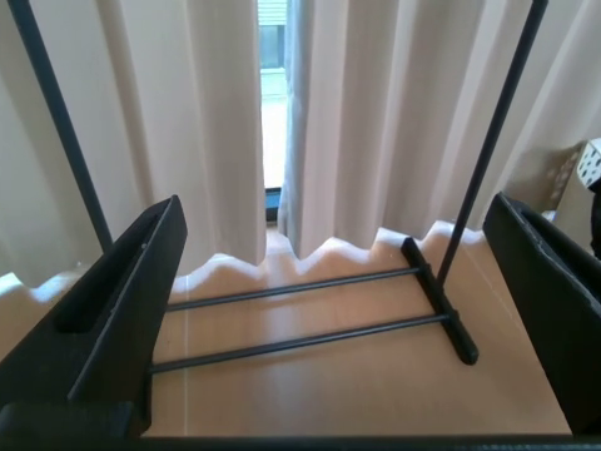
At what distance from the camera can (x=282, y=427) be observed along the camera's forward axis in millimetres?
844

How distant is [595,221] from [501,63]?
0.422m

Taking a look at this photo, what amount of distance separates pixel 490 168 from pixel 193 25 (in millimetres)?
839

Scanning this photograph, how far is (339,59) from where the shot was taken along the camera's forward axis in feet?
2.807

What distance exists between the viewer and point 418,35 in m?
0.878

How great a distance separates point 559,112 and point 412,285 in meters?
0.596

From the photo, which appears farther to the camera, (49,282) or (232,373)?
(49,282)

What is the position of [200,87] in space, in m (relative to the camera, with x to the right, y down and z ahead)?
(-0.207, -0.289, 0.860)

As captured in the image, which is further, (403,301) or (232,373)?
(403,301)

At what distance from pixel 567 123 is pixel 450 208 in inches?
15.00

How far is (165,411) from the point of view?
0.867 m

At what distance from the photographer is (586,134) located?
3.658 feet

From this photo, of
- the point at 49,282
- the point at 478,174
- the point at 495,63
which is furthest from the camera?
the point at 49,282

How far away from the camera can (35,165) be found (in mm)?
908

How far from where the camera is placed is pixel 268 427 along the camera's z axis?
84.3 centimetres

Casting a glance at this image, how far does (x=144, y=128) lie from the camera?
2.709 feet

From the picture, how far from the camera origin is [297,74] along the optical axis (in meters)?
0.823

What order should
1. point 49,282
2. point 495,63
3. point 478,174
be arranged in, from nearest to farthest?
point 478,174
point 495,63
point 49,282

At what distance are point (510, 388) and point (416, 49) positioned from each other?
78.9 centimetres

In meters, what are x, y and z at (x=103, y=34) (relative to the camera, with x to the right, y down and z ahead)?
(-0.351, -0.340, 0.736)

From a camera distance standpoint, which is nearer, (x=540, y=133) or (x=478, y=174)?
(x=478, y=174)

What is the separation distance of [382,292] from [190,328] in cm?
51.0

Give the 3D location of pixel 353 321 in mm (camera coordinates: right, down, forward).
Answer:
(136, 244, 1047)
